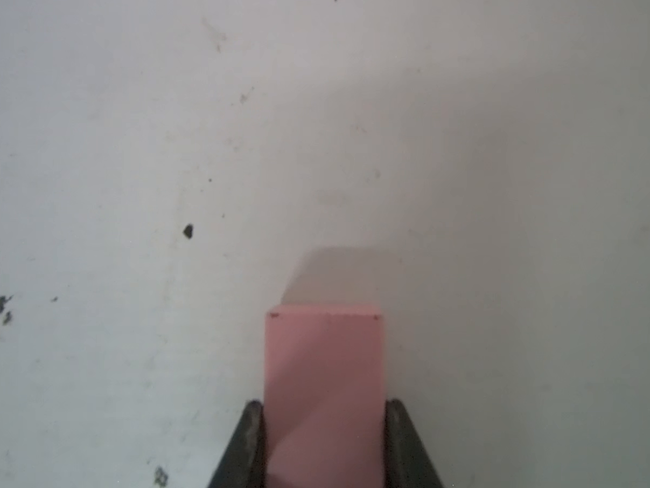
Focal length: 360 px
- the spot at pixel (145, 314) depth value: 11 cm.
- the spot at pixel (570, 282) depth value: 10 cm.
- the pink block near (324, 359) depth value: 9 cm.
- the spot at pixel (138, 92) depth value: 11 cm.
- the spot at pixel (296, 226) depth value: 11 cm.
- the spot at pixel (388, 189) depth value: 10 cm.
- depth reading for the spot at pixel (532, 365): 10 cm.
